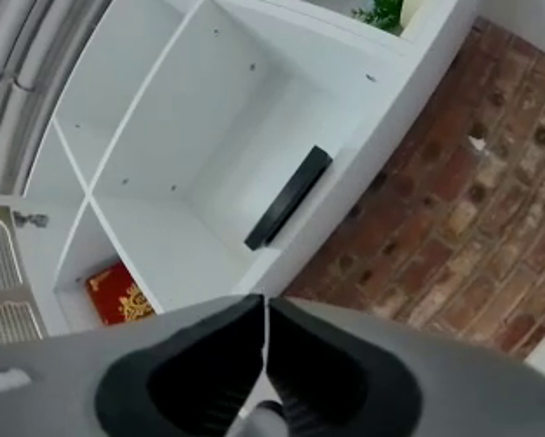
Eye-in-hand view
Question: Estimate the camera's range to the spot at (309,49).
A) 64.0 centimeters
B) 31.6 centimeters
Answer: B) 31.6 centimeters

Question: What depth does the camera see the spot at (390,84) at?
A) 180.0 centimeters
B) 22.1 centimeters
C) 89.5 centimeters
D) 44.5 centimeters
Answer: B) 22.1 centimeters

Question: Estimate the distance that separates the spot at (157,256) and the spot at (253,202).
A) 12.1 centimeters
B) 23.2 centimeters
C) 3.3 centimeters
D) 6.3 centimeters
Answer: B) 23.2 centimeters

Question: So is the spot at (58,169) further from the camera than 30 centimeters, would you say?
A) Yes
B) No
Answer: A) Yes

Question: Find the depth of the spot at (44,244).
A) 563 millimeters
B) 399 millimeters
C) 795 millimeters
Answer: A) 563 millimeters

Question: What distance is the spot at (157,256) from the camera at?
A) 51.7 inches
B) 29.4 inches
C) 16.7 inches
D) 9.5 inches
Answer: C) 16.7 inches

